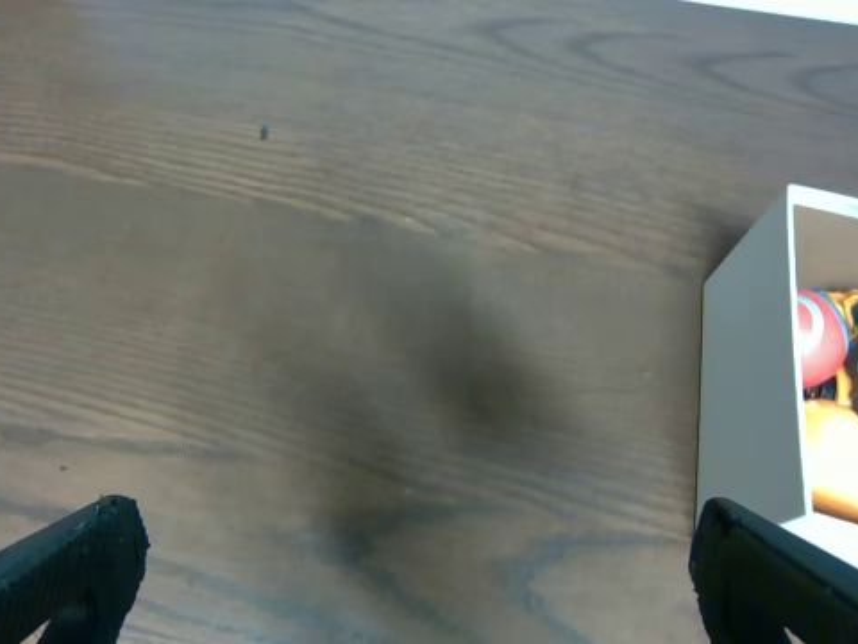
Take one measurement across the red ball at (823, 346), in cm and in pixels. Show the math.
True size: about 4.7 cm
Edges: (817, 293), (828, 379)
Apparent size = sqrt((828 - 817)^2 + (379 - 293)^2) = 87 px
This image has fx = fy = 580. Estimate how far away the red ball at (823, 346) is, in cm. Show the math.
Depth = focal length * true size / apparent size = 580 * 4.7 / 87 = 31.3 cm
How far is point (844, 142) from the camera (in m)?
0.477
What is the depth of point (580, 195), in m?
0.440
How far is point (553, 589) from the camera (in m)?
0.306
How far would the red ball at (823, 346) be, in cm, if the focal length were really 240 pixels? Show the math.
Depth = focal length * true size / apparent size = 240 * 4.7 / 87 = 13.0 cm
